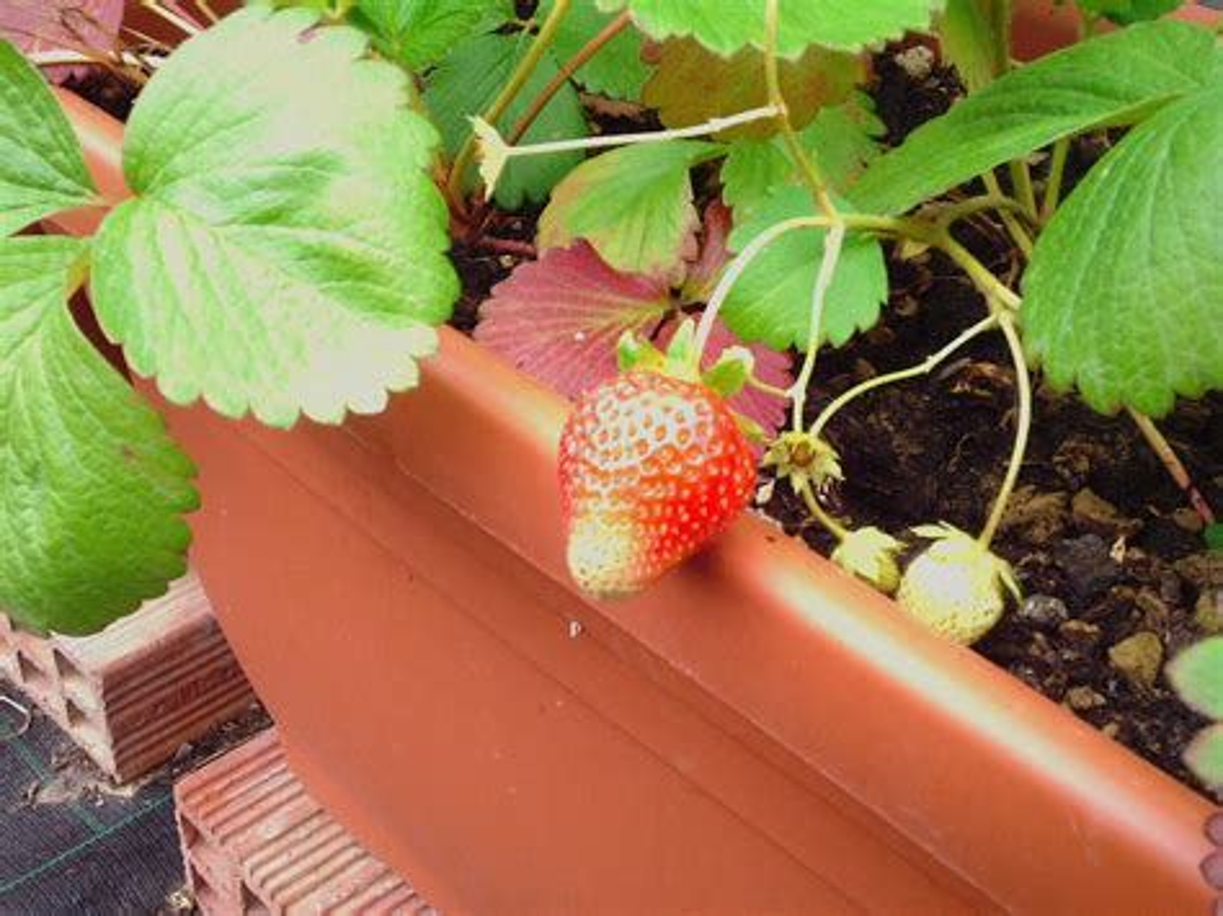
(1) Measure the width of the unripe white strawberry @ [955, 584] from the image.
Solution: About 18 mm.
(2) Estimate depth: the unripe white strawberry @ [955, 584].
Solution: About 361 mm.
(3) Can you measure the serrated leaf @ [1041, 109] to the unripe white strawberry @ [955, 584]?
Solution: About 86 mm.
